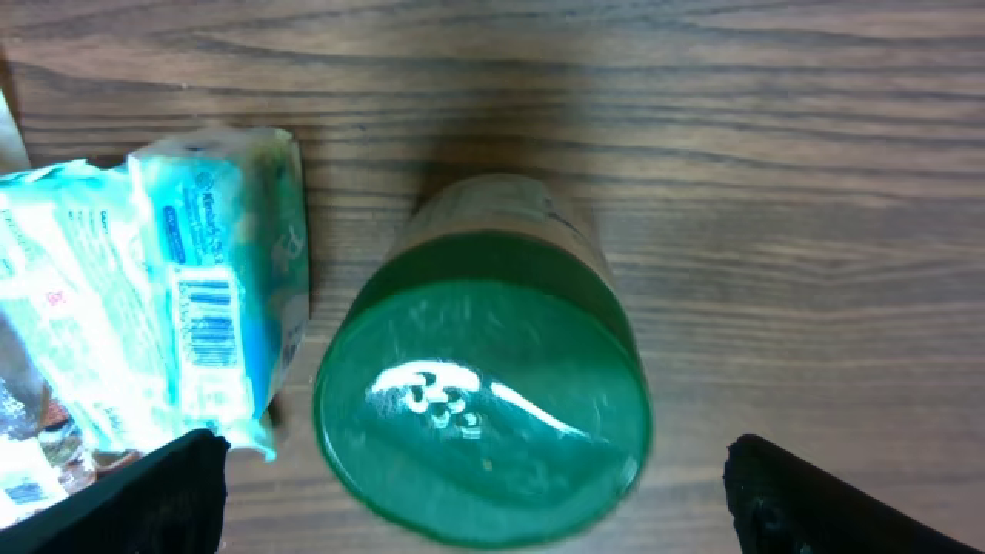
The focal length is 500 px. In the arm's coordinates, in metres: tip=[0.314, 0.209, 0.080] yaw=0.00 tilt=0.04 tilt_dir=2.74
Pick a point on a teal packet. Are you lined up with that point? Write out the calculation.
Teal packet: pixel (190, 287)
Going straight down, the gripper lands at: (487, 450)
Offset right in the image ≈ -0.077 m
Offset up in the image ≈ 0.017 m
Image right, in the arm's axes = (cos(yaw), sin(yaw)) = (cos(0.00), sin(0.00)) = (1.000, 0.000)
Image up, in the arm's axes = (-sin(yaw), cos(yaw)) = (0.000, 1.000)
Move = offset right * image right + offset up * image up = -0.077 * (1.000, 0.000) + 0.017 * (0.000, 1.000) = (-0.077, 0.017) m
Goal = tip + move = (0.314, 0.209) + (-0.077, 0.017) = (0.237, 0.226) m
Length of the move = sqrt((-0.077)^2 + 0.017^2) = 0.079 m
Lined up (within 0.02 m)? 0.079 >= 0.02, so no
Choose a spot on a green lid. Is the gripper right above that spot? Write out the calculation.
Green lid: pixel (484, 407)
Going straight down, the gripper lands at: (487, 450)
Offset right in the image ≈ -0.001 m
Offset up in the image ≈ 0.010 m
Image right, in the arm's axes = (cos(yaw), sin(yaw)) = (cos(0.00), sin(0.00)) = (1.000, 0.000)
Image up, in the arm's axes = (-sin(yaw), cos(yaw)) = (0.000, 1.000)
Move = offset right * image right + offset up * image up = -0.001 * (1.000, 0.000) + 0.010 * (0.000, 1.000) = (-0.001, 0.010) m
Goal = tip + move = (0.314, 0.209) + (-0.001, 0.010) = (0.313, 0.219) m
Length of the move = sqrt((-0.001)^2 + 0.010^2) = 0.010 m
Lined up (within 0.02 m)? 0.010 < 0.02, so yes
